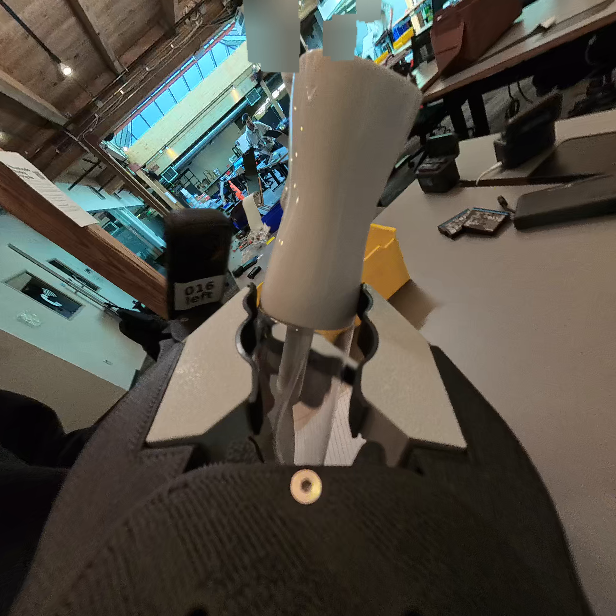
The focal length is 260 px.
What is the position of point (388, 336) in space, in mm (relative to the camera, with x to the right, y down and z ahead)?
(29, 10, 94)

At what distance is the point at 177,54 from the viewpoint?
15.400 ft

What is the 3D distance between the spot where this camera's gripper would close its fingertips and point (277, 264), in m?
0.040

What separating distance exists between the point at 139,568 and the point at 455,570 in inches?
1.94

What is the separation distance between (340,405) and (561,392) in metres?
0.234

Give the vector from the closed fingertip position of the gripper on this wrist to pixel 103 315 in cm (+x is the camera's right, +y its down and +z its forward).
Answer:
(-341.9, 14.6, 417.4)

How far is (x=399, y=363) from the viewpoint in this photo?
8.3 cm

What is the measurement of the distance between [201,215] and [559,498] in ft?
1.123

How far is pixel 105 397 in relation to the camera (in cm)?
346.7

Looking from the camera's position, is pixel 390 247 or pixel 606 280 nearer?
pixel 606 280

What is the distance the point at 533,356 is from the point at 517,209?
0.235 metres

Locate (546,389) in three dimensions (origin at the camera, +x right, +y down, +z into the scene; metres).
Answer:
(0.228, 0.078, 0.247)

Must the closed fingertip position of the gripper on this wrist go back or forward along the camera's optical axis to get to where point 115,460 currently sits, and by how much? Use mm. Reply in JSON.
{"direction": "back", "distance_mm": 95}

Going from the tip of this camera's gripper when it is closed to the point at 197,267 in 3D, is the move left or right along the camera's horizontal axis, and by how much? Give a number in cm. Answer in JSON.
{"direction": "left", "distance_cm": 8.2}

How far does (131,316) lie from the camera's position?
1965 millimetres

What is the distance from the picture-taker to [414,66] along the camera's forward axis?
2.480 metres

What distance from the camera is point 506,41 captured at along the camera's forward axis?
150.0cm

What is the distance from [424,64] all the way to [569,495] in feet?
10.576

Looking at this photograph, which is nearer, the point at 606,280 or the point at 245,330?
the point at 245,330

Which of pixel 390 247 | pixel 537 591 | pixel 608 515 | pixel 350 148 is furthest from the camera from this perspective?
pixel 390 247

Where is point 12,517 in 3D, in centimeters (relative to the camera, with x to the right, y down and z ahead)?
(-23.5, 16.7, 20.5)

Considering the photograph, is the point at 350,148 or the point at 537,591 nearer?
the point at 537,591

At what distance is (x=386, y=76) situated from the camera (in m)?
0.086

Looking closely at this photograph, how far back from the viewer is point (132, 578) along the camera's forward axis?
3.9 centimetres

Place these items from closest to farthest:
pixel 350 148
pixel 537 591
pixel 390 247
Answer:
pixel 537 591
pixel 350 148
pixel 390 247

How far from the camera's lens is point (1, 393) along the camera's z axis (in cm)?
28.2

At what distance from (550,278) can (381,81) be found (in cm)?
35.2
